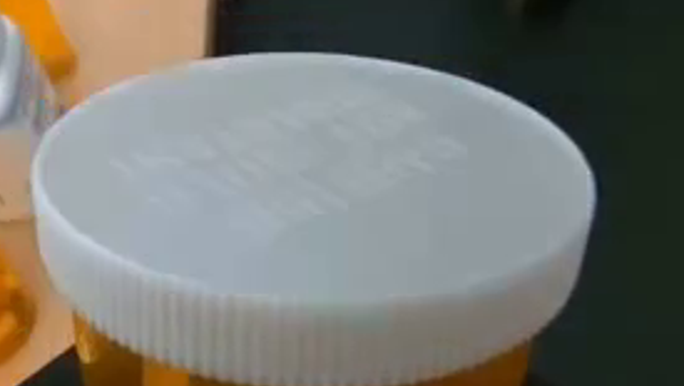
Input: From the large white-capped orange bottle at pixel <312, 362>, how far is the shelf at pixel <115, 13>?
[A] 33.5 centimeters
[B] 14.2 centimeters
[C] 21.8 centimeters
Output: A
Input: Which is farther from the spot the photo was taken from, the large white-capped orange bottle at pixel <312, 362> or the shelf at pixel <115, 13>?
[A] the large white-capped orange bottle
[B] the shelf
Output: B
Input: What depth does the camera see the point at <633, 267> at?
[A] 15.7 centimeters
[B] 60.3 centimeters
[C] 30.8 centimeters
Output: C
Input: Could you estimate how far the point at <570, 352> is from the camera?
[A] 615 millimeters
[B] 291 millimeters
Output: B
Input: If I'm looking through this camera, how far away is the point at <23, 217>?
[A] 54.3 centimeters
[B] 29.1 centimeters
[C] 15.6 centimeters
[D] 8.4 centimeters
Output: B
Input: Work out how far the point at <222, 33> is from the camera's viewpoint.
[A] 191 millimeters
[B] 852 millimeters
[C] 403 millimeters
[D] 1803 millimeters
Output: C
